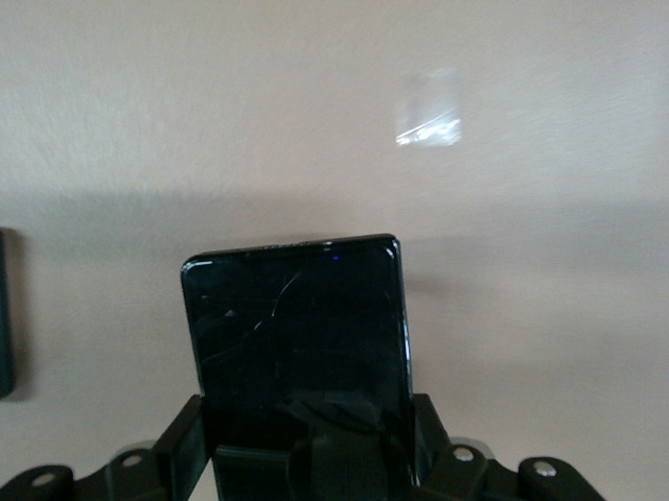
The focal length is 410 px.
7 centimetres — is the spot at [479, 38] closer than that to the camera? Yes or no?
No
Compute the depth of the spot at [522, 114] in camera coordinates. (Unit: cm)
16.8 centimetres
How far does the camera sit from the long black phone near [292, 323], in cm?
13.0 centimetres
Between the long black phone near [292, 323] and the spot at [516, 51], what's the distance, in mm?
140 millimetres
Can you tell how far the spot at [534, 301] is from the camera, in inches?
7.2 inches
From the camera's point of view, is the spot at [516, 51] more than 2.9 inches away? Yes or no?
Yes
